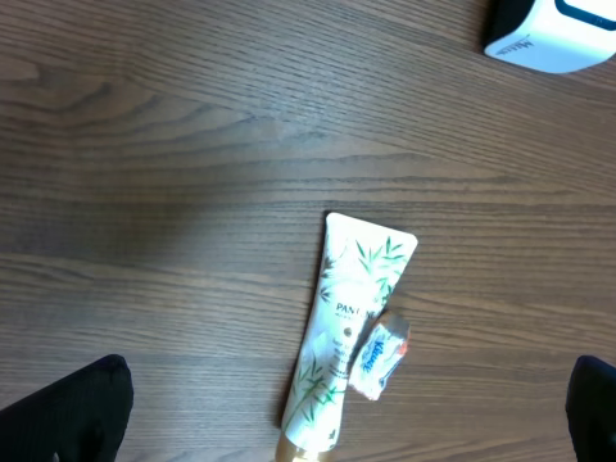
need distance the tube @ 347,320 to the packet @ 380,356 3.9 centimetres.
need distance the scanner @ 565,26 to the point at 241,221 26.7 centimetres.
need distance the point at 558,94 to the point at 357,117 19.2 centimetres.
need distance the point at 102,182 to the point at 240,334 15.3 centimetres.
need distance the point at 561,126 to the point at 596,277 17.5 centimetres.
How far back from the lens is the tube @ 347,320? 31.7 centimetres.
